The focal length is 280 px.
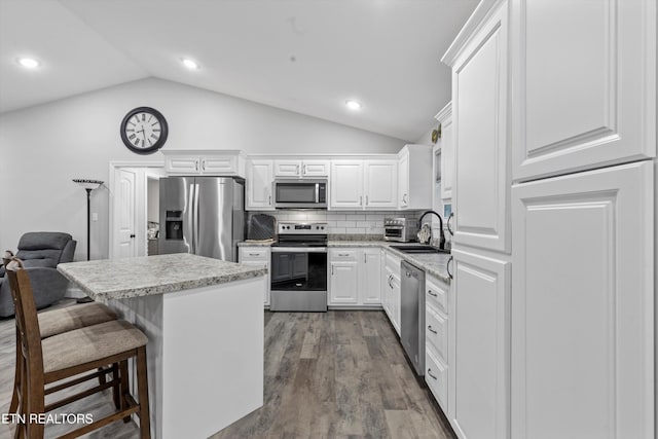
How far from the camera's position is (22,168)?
4.40 meters

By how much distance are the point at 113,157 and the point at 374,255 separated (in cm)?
426

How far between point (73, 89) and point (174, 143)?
5.34 feet

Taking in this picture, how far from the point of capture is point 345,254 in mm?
3820

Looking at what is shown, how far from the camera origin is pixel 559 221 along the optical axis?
82cm

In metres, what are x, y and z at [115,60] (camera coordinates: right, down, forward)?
(-2.89, -2.16, 3.85)

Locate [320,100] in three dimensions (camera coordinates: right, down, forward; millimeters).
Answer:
(-113, -1541, 3668)

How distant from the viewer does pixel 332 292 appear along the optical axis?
12.5ft

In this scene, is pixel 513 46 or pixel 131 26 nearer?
pixel 513 46

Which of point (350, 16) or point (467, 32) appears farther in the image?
point (350, 16)

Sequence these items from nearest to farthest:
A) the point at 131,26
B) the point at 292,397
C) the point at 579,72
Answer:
the point at 579,72 → the point at 292,397 → the point at 131,26

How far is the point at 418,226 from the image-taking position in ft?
12.9

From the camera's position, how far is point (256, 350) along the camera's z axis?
1.76m

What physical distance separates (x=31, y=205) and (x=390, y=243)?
5481 mm

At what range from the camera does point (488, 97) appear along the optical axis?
121cm

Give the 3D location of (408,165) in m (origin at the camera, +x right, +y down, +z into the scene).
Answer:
(1.02, -0.70, 3.65)

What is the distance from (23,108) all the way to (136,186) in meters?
1.94

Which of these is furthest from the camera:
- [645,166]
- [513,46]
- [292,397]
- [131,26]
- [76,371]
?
[131,26]

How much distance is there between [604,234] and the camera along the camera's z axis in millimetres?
674

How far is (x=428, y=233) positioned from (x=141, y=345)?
3.05 metres

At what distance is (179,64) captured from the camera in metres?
3.72

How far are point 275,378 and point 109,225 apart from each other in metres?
3.87

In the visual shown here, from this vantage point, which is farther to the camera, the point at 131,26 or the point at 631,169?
the point at 131,26
